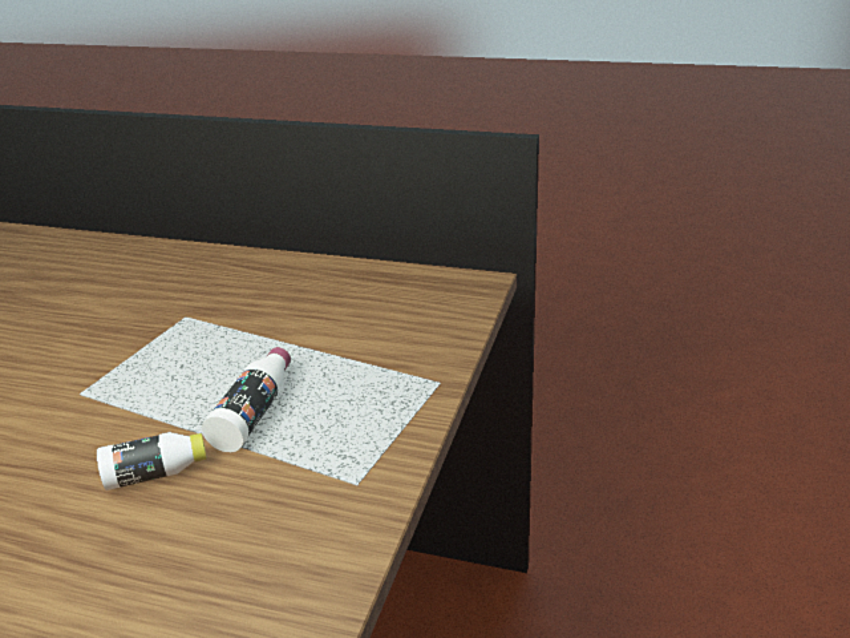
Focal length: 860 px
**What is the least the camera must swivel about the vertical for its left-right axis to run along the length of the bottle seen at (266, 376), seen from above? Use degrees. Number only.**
74

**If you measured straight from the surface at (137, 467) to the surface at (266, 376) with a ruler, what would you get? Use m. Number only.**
0.18

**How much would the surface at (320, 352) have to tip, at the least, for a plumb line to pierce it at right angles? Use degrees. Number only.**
3

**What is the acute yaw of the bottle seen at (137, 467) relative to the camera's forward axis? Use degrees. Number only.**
74

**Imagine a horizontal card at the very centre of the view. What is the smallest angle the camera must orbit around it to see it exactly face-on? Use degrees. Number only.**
59

